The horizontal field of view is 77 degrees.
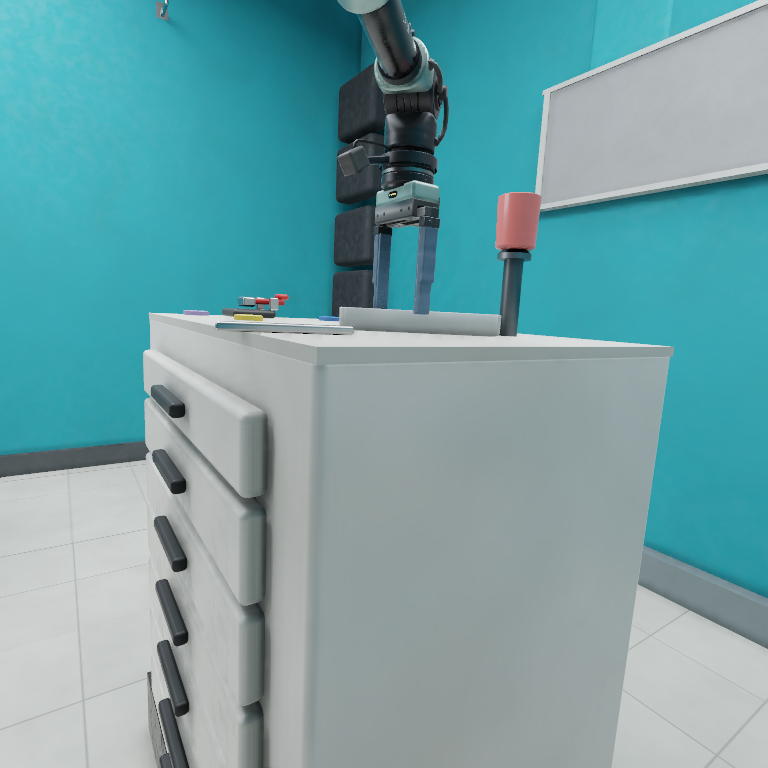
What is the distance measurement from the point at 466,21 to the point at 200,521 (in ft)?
9.492

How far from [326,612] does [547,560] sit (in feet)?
0.927

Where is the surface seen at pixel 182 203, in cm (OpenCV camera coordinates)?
(-120.2, -107.7, 284.7)

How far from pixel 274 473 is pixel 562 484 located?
0.320m

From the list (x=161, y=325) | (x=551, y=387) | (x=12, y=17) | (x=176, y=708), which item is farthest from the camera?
(x=12, y=17)

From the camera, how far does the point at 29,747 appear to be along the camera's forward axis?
40.72 inches

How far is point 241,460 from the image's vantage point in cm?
41.8

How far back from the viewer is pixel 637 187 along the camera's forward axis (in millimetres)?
1754

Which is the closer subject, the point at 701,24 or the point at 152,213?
the point at 701,24

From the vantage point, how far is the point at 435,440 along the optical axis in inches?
16.40

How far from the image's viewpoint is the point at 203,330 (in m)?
0.603

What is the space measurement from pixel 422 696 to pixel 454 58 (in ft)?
9.746

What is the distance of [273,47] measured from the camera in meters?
2.999

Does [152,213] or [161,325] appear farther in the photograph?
[152,213]

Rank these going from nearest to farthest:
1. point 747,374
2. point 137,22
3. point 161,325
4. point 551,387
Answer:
point 551,387, point 161,325, point 747,374, point 137,22

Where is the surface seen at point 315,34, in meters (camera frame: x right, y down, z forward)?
(-0.450, -2.294, 3.133)

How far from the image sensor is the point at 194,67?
2.773 meters

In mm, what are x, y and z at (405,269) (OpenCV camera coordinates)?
(136, -724, 3017)

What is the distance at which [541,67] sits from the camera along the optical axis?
212.6 cm

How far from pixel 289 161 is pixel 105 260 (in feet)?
4.312

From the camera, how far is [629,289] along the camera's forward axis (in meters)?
1.843

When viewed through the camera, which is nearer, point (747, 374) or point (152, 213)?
point (747, 374)

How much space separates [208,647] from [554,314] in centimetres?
194.4
